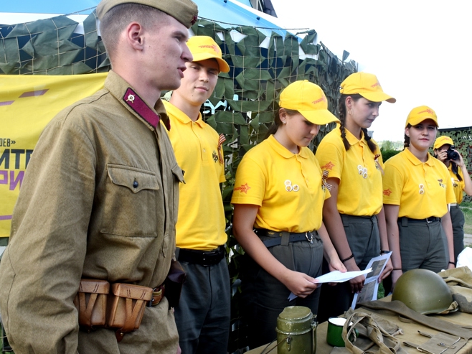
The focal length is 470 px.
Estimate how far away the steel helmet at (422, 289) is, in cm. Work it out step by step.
Edge pixels: (391, 296), (452, 297)
True span ≈ 32.9 cm
Apparent span = √((452 − 391)² + (297 − 296)²) = 61 px
Depth = focal length × true span ÷ apparent span = 470 × 32.9 ÷ 61 = 253.5 cm
